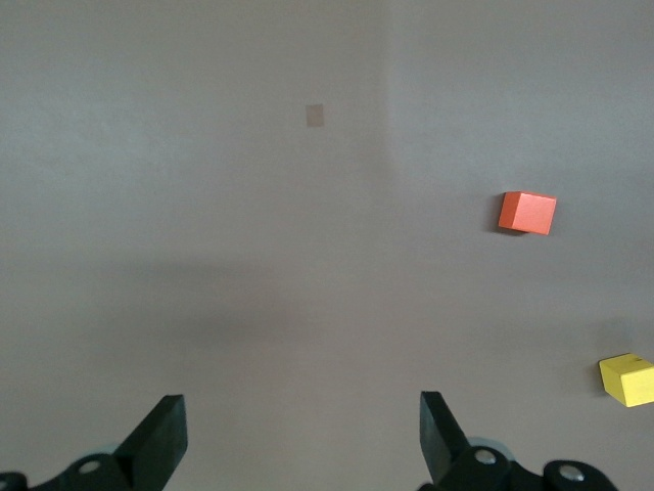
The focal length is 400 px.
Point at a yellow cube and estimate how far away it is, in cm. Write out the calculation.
Pixel: (627, 373)
Edge pixels: (624, 355), (635, 405)
Span in the image = √((635 - 624)² + (405 - 355)²) = 51 px
True span ≈ 6.6 cm
Distance = focal length · true span / span in the image = 400 · 6.6 / 51 = 51.8 cm
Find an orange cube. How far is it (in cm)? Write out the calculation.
Pixel: (527, 212)
Edge pixels: (523, 231), (531, 192)
Span in the image = √((531 - 523)² + (231 - 192)²) = 40 px
True span ≈ 5.1 cm
Distance = focal length · true span / span in the image = 400 · 5.1 / 40 = 51.0 cm
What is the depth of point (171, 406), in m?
0.140
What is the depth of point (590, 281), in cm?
56.1
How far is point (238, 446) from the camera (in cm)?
60.9
